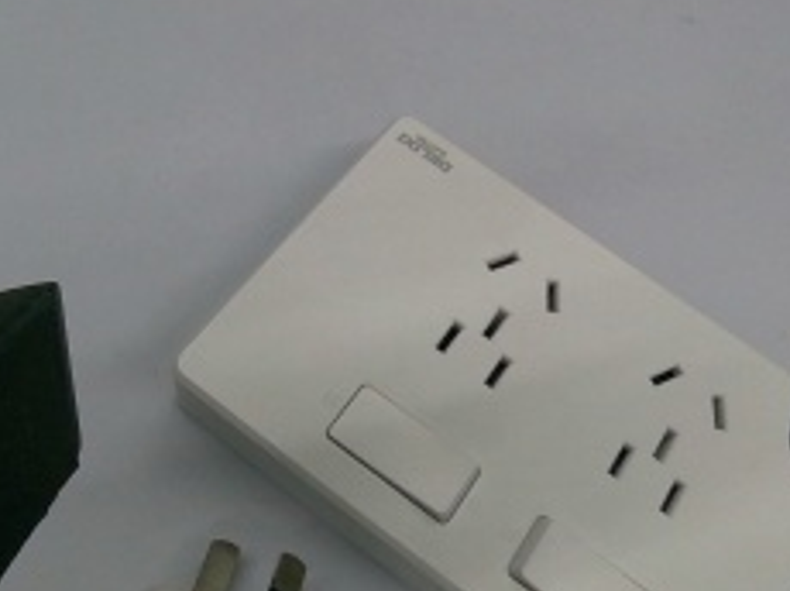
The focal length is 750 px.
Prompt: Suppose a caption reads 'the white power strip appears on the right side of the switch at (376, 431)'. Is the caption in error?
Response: no

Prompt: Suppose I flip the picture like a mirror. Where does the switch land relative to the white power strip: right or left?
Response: right

